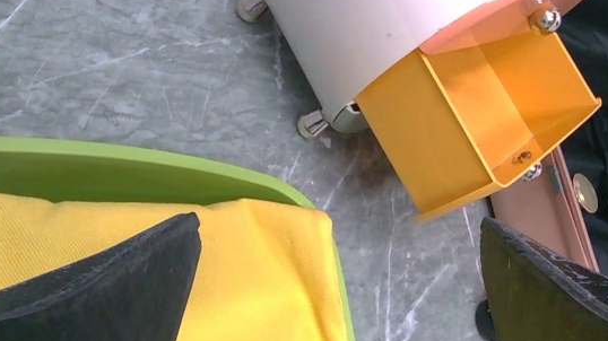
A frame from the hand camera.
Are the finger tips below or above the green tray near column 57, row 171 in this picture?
In the picture, the finger tips are below the green tray near column 57, row 171.

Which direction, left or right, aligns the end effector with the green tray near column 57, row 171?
Should be left.

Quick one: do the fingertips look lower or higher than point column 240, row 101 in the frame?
In the frame, the fingertips appear lower than point column 240, row 101.

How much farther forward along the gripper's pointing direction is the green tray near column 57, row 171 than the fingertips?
Roughly 3.0 inches.

